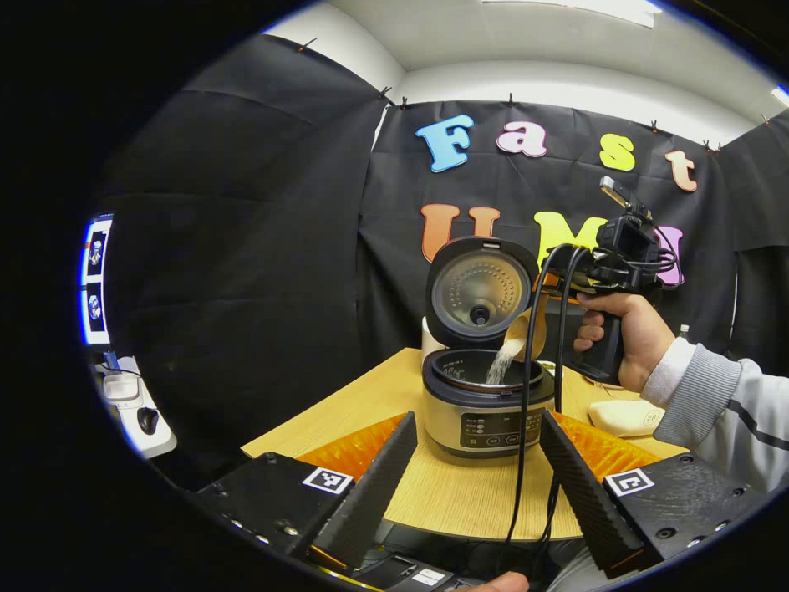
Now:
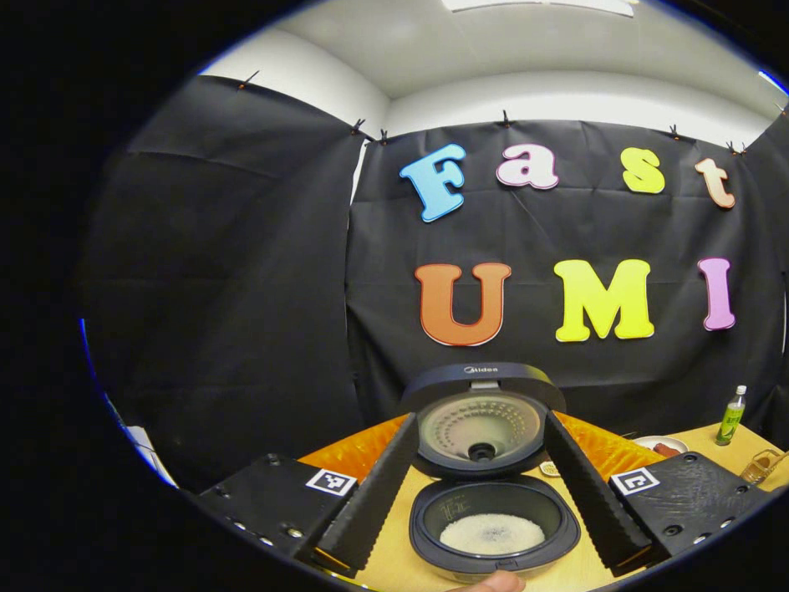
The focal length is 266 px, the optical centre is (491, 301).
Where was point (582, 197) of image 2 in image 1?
[564, 166]
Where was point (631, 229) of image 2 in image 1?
[600, 195]
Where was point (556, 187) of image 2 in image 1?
[543, 156]
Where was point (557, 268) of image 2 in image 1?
[536, 217]
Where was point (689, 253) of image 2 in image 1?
[649, 220]
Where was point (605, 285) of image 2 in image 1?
[574, 233]
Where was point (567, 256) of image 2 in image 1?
[546, 208]
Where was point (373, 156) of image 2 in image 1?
[392, 117]
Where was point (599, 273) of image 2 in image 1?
[570, 224]
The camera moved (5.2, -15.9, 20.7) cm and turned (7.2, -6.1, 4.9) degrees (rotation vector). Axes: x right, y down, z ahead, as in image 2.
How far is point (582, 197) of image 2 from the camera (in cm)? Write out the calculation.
In image 1: (564, 166)
Lens distortion: too large to triangulate
Depth ≈ 82.7 cm
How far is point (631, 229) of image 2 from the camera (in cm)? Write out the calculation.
In image 1: (600, 195)
Lens distortion: too large to triangulate
Depth ≈ 80.6 cm
